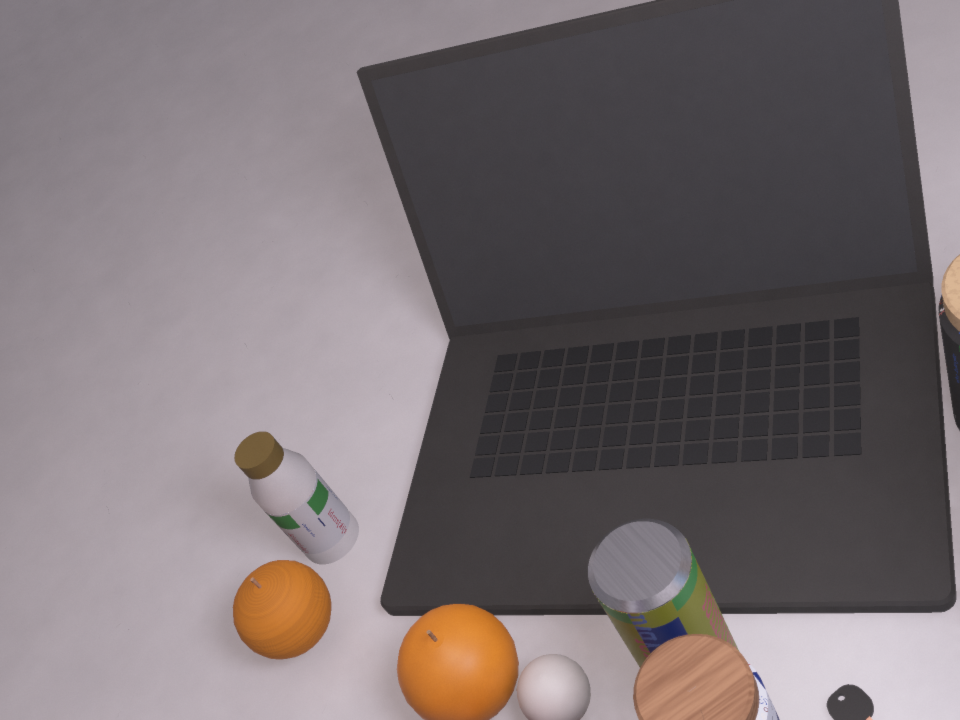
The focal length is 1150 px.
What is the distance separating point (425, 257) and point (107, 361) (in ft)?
1.254

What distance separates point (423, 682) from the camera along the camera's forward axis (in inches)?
25.85

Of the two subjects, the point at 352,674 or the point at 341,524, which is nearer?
the point at 352,674

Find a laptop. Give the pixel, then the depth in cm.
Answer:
(674, 309), 83.4 cm

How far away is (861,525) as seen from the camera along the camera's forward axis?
0.670m

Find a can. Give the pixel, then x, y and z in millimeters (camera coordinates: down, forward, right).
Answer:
(653, 587), at (110, 555, 84)

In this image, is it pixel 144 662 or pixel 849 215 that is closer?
pixel 849 215

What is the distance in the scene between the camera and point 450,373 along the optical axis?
2.891 feet

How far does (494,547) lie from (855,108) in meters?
0.363

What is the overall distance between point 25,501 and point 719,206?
639 millimetres

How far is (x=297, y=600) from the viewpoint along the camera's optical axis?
29.28 inches

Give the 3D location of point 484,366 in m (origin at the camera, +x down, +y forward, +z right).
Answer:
(0.005, 0.872, 0.003)

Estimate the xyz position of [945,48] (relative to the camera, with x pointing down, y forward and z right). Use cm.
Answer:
(-25.0, 92.3, 37.4)

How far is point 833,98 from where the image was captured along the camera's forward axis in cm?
72.0

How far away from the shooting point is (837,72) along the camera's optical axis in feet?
2.334

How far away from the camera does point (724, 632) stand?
2.000ft

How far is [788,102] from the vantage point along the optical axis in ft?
2.395

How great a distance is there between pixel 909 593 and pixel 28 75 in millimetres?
1395

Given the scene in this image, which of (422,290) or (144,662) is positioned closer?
(144,662)
